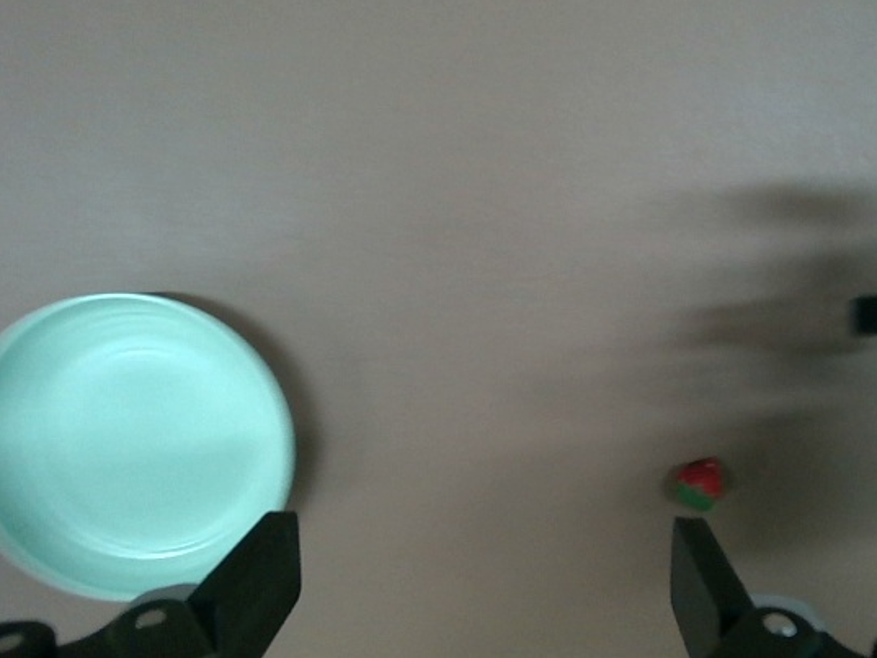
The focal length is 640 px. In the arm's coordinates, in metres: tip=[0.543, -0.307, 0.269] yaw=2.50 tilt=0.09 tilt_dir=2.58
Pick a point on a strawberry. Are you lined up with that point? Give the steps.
Strawberry: at (701, 480)
Spot straight below the gripper: (476, 374)
Gap right in the picture ≈ 0.152 m
Gap up in the picture ≈ -0.076 m
Picture right, in the arm's axes = (cos(yaw), sin(yaw)) = (cos(2.50), sin(2.50)) = (-0.801, 0.598)
Picture up, in the arm's axes = (-sin(yaw), cos(yaw)) = (-0.598, -0.801)
Move = gap right · picture right + gap up · picture up = 0.152 · (-0.801, 0.598) + (-0.076) · (-0.598, -0.801) = (-0.076, 0.152) m
Goal = tip + move = (0.543, -0.307) + (-0.076, 0.152) = (0.467, -0.155) m
Length of the move = √((-0.076)² + 0.152²) = 0.170 m
Lined up (within 0.02 m)? 0.170 ≥ 0.02, so no
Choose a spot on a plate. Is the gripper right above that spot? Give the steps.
Plate: at (138, 438)
Spot straight below the gripper: (476, 374)
Gap right in the picture ≈ -0.224 m
Gap up in the picture ≈ -0.035 m
Picture right, in the arm's axes = (cos(yaw), sin(yaw)) = (cos(2.50), sin(2.50)) = (-0.801, 0.598)
Picture up, in the arm's axes = (-sin(yaw), cos(yaw)) = (-0.598, -0.801)
Move = gap right · picture right + gap up · picture up = -0.224 · (-0.801, 0.598) + (-0.035) · (-0.598, -0.801) = (0.200, -0.106) m
Goal = tip + move = (0.543, -0.307) + (0.200, -0.106) = (0.743, -0.413) m
Length of the move = √(0.200² + (-0.106)²) = 0.226 m
Lined up (within 0.02 m)? 0.226 ≥ 0.02, so no
